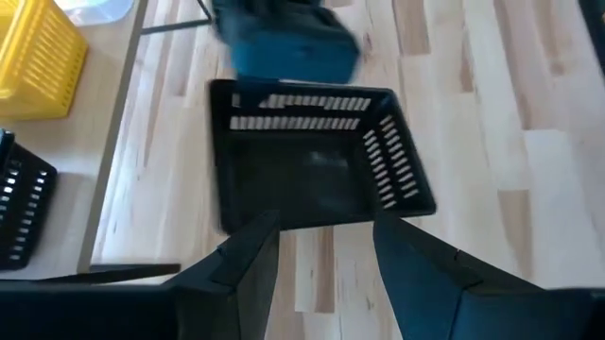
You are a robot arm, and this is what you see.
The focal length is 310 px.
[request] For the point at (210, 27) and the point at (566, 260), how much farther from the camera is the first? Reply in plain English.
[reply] The gap is 19.6cm.
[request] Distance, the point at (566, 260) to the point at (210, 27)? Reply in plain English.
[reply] That's roughly 57.4cm.
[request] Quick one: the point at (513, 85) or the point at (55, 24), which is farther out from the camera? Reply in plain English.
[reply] Looks like the point at (513, 85).
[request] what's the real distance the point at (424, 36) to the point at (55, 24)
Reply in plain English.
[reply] About 42.9cm.
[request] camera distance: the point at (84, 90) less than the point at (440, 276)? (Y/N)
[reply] N
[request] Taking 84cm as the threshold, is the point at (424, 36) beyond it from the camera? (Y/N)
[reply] N
